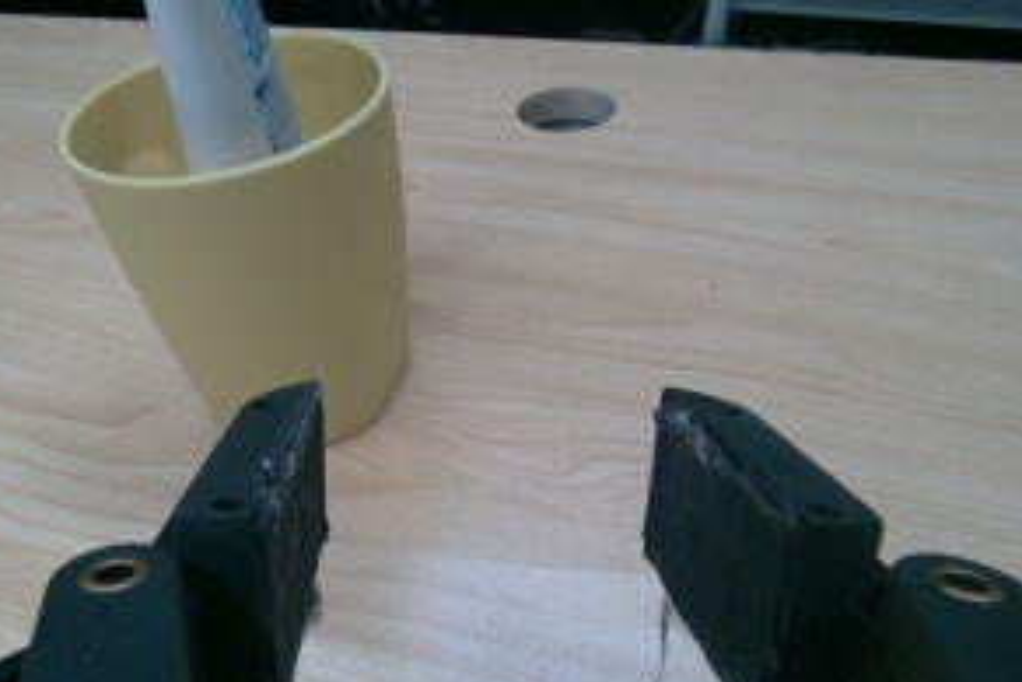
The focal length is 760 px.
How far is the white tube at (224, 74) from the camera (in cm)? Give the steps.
Real size ~ 2.5 cm
Endpoints: (168, 89), (273, 62)
Size in pixels = sqrt((273 - 168)**2 + (89 - 62)**2) = 108 px
Depth = focal length * real size / size in pixels = 760 * 2.5 / 108 = 17.6 cm
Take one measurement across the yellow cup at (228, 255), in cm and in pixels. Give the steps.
Real size ~ 7.5 cm
Endpoints: (131, 278), (404, 215)
Size in pixels = sqrt((404 - 131)**2 + (278 - 215)**2) = 280 px
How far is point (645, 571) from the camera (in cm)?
20.2
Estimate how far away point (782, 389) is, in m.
0.239
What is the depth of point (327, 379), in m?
0.224
